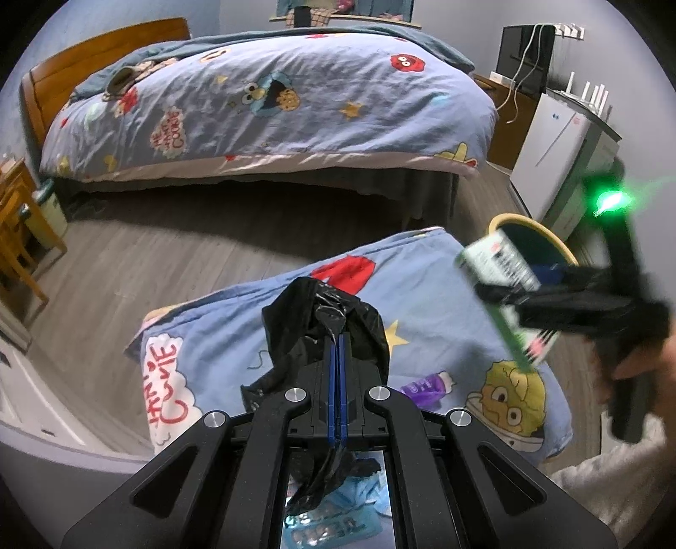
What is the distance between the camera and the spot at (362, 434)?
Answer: ~6.5cm
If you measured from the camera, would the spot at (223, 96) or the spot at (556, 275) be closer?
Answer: the spot at (556, 275)
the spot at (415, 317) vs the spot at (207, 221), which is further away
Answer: the spot at (207, 221)
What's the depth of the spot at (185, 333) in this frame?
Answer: ~27.8cm
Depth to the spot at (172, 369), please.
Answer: ~24.4cm
